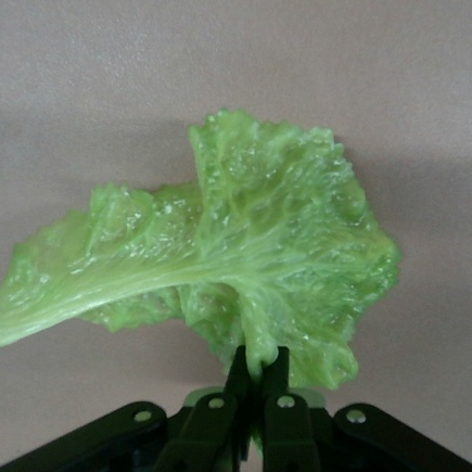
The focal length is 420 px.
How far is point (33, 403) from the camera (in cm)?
19.6
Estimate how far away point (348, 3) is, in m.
0.164
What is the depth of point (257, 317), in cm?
13.8
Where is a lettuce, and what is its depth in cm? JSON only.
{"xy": [268, 251], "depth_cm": 14.1}
